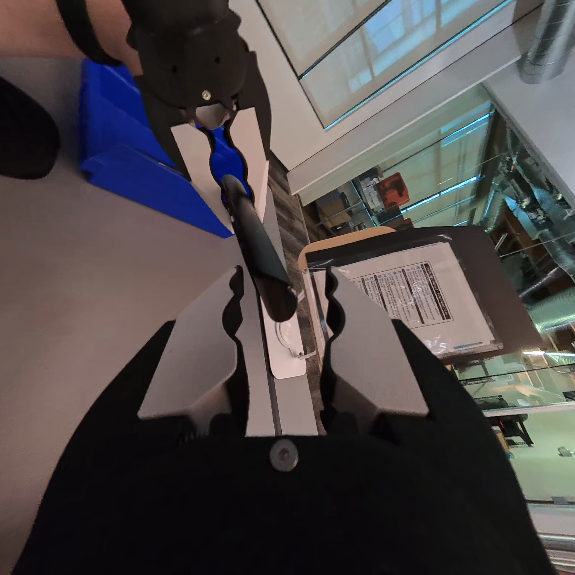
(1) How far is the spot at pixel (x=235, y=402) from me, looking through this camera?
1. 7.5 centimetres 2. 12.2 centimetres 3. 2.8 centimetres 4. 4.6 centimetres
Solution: 1
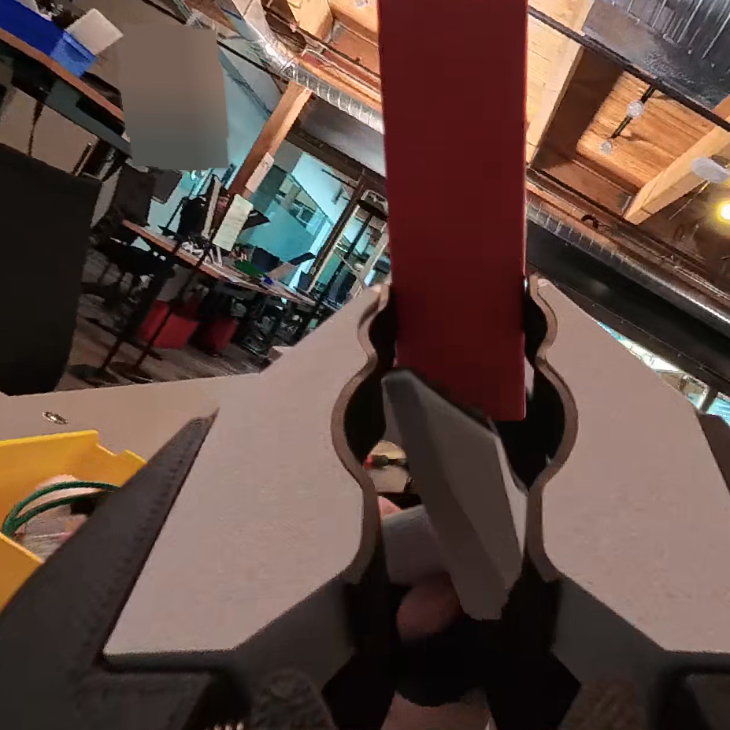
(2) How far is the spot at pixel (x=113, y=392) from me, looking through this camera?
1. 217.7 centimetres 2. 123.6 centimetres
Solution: 2
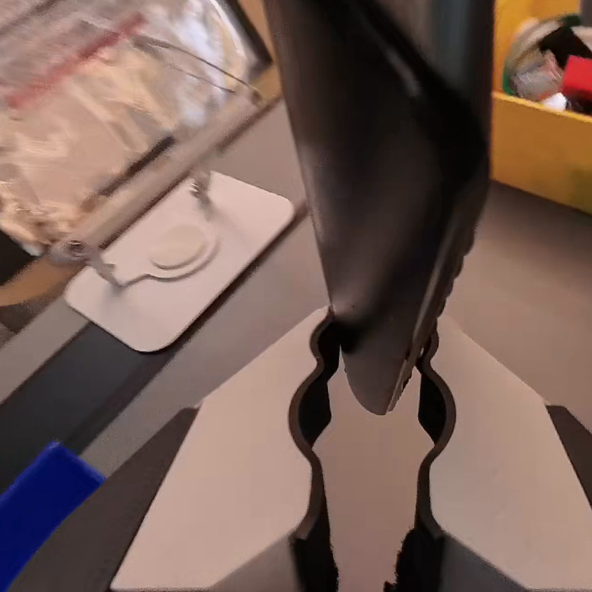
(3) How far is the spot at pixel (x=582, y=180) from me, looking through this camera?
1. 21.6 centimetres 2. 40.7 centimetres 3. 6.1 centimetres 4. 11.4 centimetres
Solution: 2
